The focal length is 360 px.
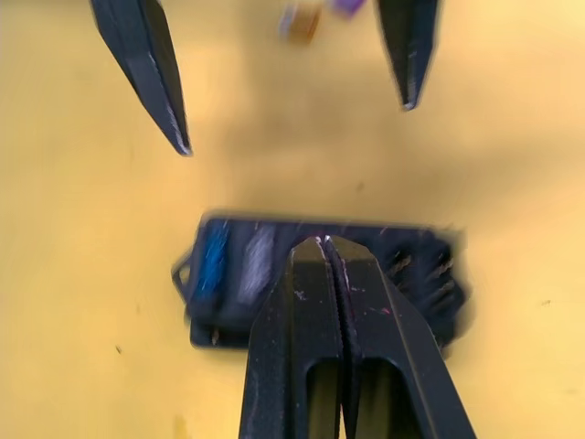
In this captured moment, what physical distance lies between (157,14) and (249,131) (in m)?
0.069

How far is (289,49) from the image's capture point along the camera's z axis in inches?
7.07

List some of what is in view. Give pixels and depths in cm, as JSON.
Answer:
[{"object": "yellow fuse", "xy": [300, 19], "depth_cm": 18.4}]

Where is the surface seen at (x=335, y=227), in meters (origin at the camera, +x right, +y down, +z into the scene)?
(0.016, 0.004, 0.132)

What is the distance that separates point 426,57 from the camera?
0.109 m

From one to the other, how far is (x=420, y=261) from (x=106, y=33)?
0.123 metres

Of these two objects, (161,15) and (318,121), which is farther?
(318,121)

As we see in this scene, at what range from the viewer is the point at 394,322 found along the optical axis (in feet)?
0.205

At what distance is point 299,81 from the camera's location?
174mm

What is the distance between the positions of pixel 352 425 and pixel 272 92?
0.148m

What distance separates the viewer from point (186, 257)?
0.476ft

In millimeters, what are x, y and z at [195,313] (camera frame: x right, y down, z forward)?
(-34, 33, 123)

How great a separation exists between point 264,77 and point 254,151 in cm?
4.1

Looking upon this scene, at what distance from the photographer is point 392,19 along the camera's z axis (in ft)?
0.370

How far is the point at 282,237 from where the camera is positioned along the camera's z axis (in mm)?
129

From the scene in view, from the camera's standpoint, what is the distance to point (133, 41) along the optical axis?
9.9 cm

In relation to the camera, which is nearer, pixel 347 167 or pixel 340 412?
pixel 340 412
